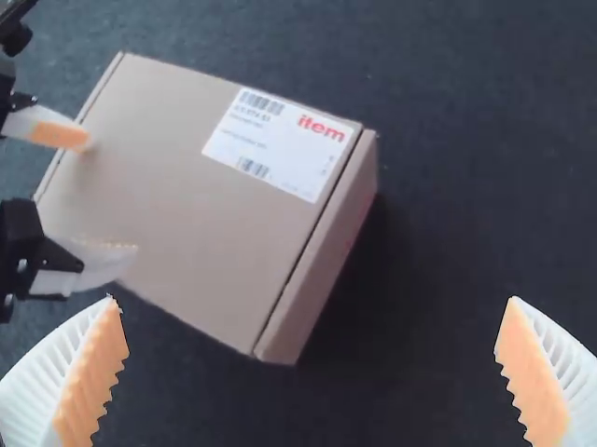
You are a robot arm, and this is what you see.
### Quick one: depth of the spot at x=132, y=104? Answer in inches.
Looks like 11.0 inches.

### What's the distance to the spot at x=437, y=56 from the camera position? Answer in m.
0.366 meters from the camera.

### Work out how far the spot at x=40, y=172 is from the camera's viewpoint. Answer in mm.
Close to 385 millimeters.

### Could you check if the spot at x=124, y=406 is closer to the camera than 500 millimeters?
yes

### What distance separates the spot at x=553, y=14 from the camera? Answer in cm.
It's about 36.6 centimeters away.

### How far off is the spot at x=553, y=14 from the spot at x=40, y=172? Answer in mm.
approx 473 millimeters

